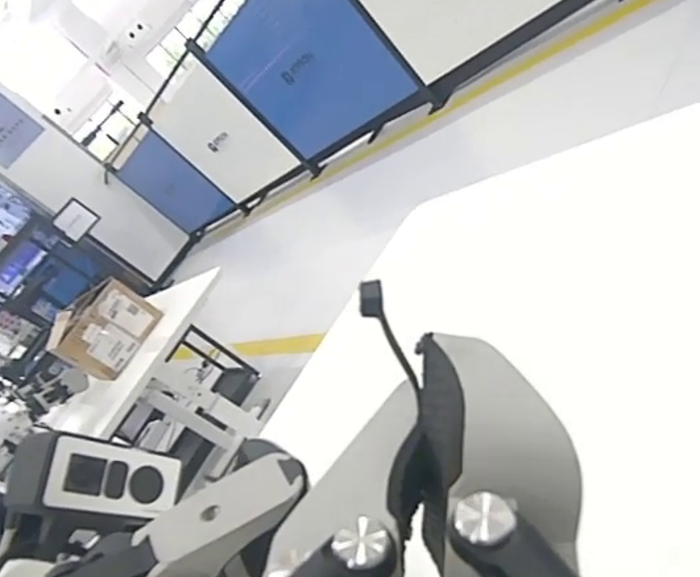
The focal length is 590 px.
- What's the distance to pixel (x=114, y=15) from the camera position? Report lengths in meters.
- Approximately 5.396 meters.
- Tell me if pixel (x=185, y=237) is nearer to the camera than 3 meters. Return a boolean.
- False
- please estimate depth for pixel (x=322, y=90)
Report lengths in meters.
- Depth: 3.208 meters.
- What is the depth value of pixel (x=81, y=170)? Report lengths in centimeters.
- About 440.4 centimeters.
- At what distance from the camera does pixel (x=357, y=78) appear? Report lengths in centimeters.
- Approximately 303.1 centimeters.
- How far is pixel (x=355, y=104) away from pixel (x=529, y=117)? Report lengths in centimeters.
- It comes to 122.3 centimeters.
